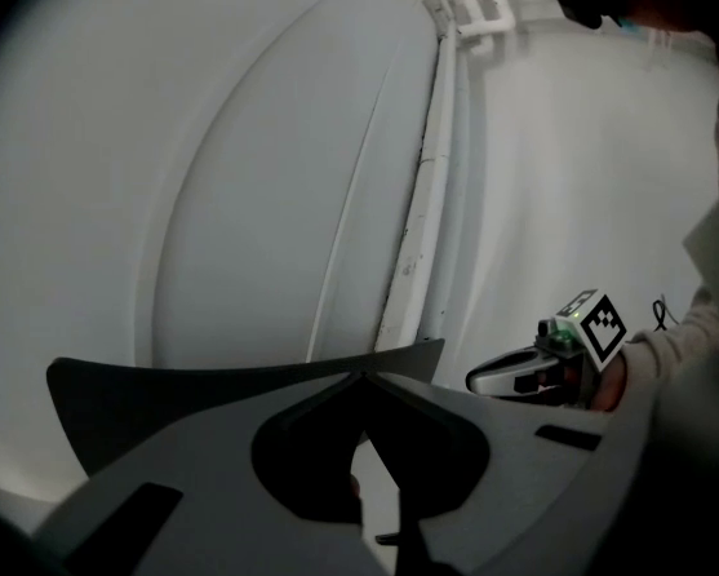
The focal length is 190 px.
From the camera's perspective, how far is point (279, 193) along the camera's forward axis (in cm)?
29.1

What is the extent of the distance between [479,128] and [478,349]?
125.1 cm

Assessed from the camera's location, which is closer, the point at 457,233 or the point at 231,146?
the point at 231,146

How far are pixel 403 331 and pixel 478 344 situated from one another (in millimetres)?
523

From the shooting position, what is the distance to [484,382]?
17.6 cm

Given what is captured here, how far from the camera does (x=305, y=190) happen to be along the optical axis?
1.061 feet

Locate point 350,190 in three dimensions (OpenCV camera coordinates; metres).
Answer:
(-0.020, -0.214, 0.399)

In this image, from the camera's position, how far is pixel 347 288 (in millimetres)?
458

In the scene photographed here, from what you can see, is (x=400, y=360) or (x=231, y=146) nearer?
(x=231, y=146)

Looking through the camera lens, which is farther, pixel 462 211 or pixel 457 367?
pixel 457 367

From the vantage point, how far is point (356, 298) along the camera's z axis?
19.24 inches

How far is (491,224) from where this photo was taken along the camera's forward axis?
0.808 m

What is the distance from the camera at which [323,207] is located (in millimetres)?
360

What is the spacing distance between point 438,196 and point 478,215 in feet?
1.671

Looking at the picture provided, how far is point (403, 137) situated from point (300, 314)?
1.904 feet

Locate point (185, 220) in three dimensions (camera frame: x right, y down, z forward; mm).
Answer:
(-232, -89, 200)

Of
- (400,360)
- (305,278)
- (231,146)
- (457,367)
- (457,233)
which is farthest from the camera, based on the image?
(457,367)

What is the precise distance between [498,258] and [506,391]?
0.816 meters

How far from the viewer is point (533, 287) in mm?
676

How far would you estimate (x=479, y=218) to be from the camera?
842 mm

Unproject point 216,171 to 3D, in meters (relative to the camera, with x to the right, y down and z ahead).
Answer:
(-0.202, -0.163, 0.212)

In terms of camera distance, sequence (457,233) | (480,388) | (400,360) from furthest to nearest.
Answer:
(457,233), (400,360), (480,388)

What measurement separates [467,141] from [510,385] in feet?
3.230
